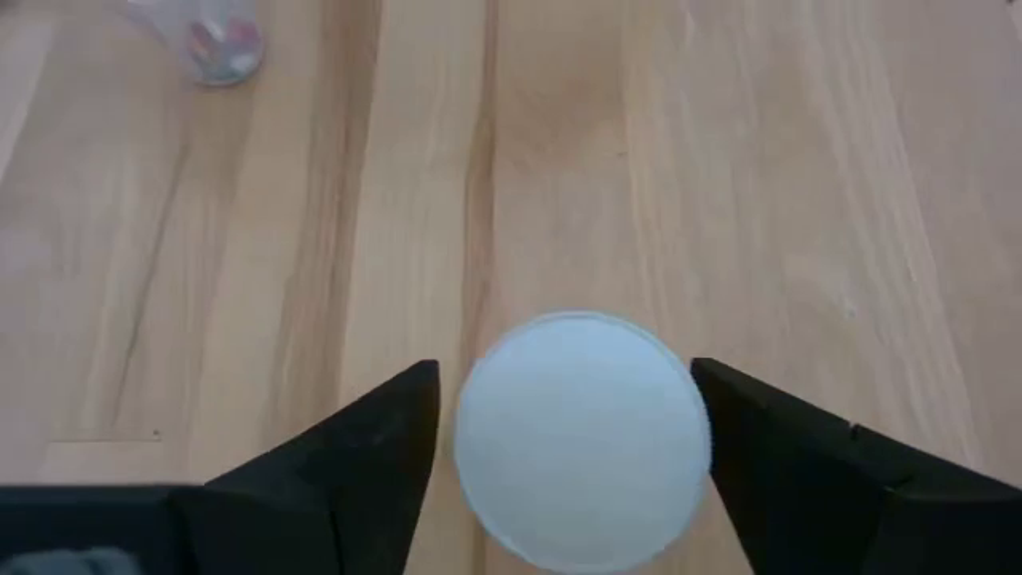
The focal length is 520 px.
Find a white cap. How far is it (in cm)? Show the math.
Position in the image: (583, 430)
Edges: (455, 442), (709, 442)
Span in the image = 709 − 455 = 254 px
True span ≈ 4.4 cm
Depth = focal length × true span ÷ span in the image = 520 × 4.4 ÷ 254 = 9.0 cm
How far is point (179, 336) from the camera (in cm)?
16.9
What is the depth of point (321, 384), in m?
0.161
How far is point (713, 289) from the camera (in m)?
0.162
